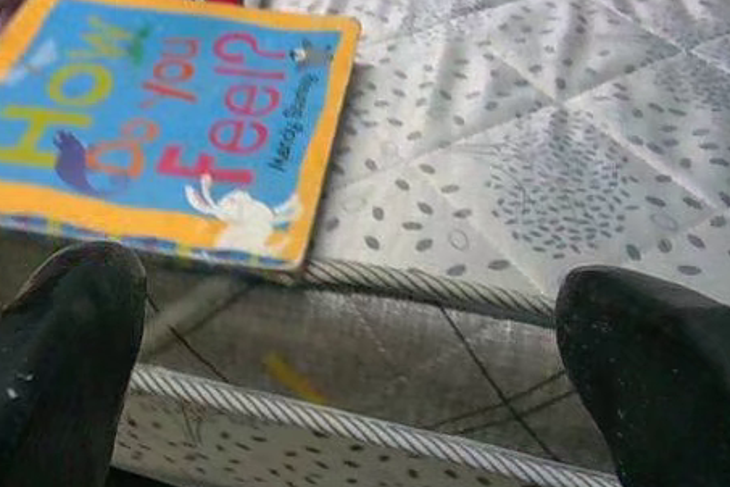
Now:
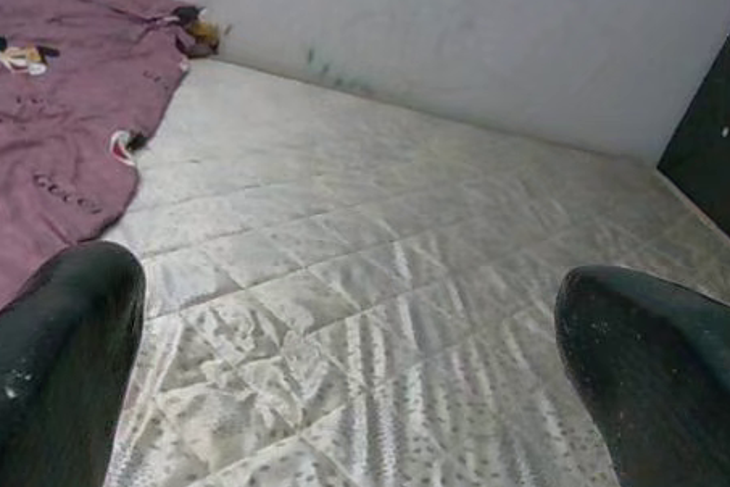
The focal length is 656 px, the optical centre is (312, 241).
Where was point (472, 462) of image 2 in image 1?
out of view
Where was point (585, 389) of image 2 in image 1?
on the gripper
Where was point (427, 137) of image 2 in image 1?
out of view
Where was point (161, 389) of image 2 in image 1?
out of view
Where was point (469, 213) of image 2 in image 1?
out of view
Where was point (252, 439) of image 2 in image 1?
out of view
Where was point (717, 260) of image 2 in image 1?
out of view
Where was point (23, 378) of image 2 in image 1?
on the gripper
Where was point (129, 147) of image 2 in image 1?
out of view
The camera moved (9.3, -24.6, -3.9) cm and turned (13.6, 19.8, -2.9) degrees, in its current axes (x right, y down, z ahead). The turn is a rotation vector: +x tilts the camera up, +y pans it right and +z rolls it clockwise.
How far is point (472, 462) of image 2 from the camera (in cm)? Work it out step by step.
In image 1: out of view, so can't triangulate
Estimated depth ≈ 61.9 cm
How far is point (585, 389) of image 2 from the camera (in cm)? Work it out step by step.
In image 1: it moves with the camera, so can't triangulate
Estimated depth ≈ 9.6 cm
